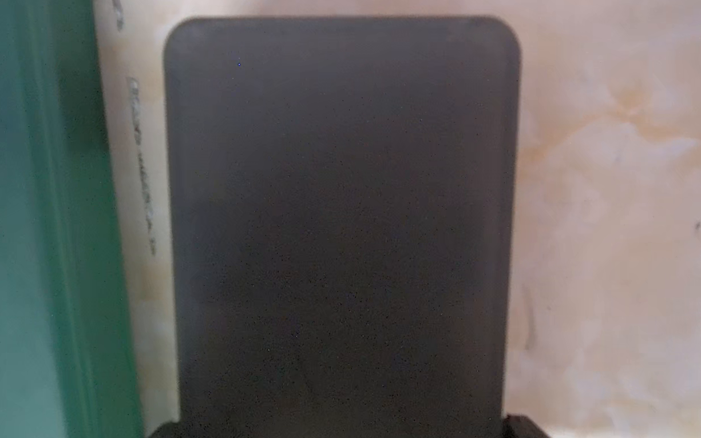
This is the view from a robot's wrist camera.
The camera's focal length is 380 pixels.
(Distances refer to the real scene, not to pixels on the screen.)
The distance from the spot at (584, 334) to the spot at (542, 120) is 0.054 metres.
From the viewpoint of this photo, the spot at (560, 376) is 0.106 metres away.
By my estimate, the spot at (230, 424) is 0.076 metres from the camera.
